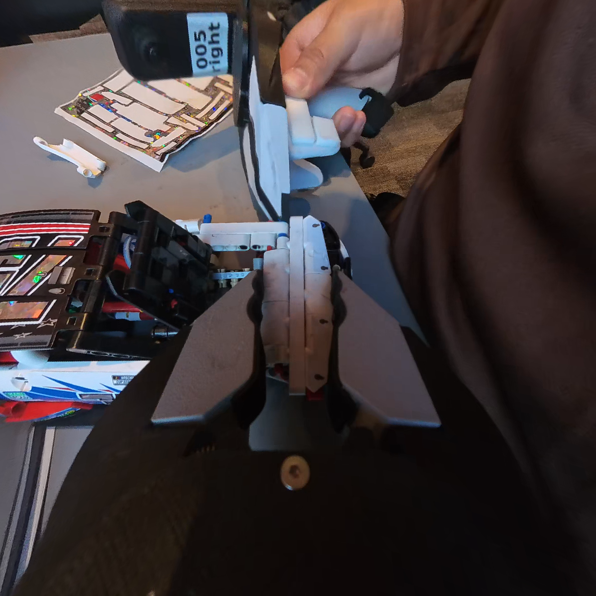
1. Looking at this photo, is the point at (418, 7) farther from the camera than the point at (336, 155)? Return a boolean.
False
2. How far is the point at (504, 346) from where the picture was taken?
Approximately 4.8 inches
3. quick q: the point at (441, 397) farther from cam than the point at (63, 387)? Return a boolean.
False
